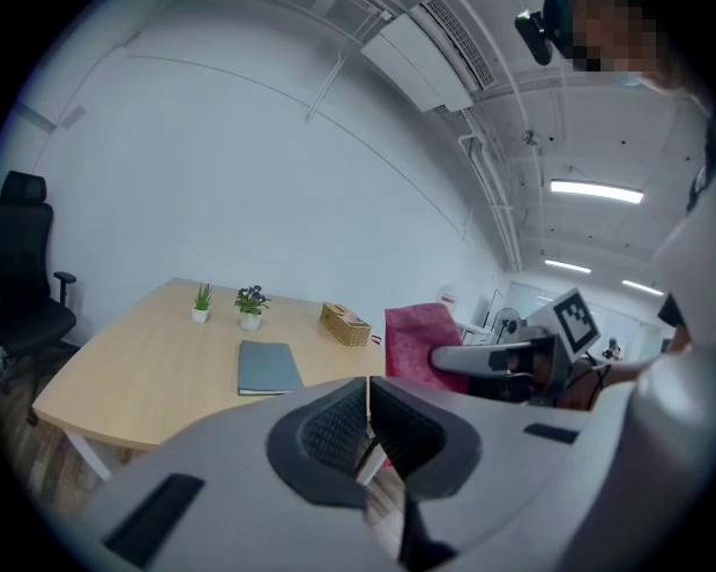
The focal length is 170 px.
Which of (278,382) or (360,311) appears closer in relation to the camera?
(278,382)

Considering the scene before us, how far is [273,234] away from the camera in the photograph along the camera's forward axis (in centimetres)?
107.5

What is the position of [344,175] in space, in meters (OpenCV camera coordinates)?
(-0.108, -0.868, 1.232)

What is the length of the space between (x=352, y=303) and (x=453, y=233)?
174.7cm

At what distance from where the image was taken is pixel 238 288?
3.319 feet

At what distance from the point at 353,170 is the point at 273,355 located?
1415mm

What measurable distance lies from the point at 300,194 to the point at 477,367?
131.5cm

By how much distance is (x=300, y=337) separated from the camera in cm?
65.7

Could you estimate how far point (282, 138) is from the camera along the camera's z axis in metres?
0.932

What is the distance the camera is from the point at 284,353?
49.1 centimetres

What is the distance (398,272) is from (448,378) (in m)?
1.632

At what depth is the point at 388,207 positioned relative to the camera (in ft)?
4.968

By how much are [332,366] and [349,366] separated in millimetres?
65

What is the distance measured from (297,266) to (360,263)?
537mm

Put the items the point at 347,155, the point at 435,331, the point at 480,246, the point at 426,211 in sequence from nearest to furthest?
the point at 435,331, the point at 347,155, the point at 426,211, the point at 480,246

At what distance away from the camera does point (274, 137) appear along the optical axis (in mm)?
904

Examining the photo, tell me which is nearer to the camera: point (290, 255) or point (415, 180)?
point (290, 255)

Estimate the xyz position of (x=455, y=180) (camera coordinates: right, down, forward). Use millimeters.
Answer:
(1349, -1483, 2009)

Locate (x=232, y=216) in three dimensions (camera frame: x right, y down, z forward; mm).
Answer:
(-784, -438, 914)

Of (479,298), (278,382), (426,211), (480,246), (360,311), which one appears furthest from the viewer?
(479,298)

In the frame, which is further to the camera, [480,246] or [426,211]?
[480,246]

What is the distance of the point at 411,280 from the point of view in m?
1.861

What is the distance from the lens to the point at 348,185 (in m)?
1.267
